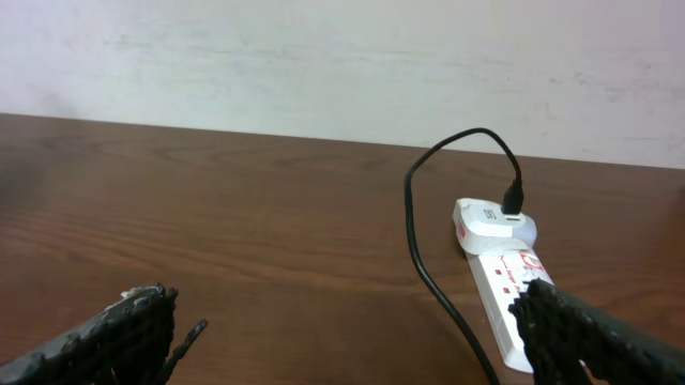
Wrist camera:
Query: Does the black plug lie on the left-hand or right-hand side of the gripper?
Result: right
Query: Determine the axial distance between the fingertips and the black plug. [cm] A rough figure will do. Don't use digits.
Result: twenty-three centimetres
